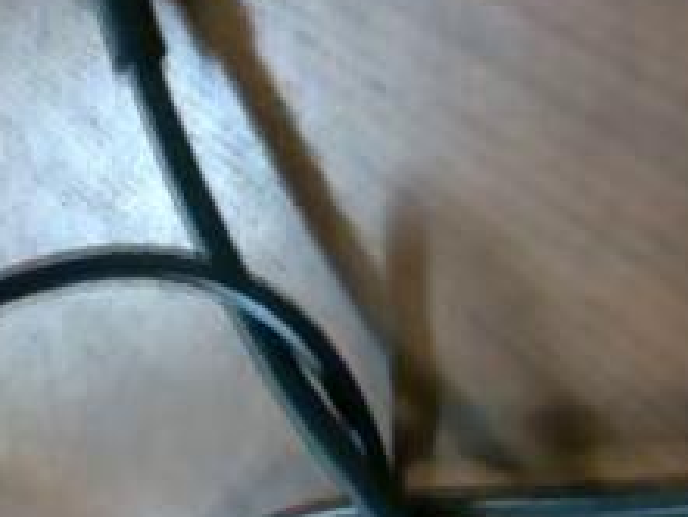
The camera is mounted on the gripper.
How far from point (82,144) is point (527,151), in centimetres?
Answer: approx 6.4cm
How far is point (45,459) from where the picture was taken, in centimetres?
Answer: I'd say 15.5cm.
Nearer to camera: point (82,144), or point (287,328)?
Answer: Should be point (287,328).
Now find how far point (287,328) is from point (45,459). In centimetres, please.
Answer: ~6.7cm
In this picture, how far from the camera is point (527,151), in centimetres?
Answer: Close to 9.3cm.
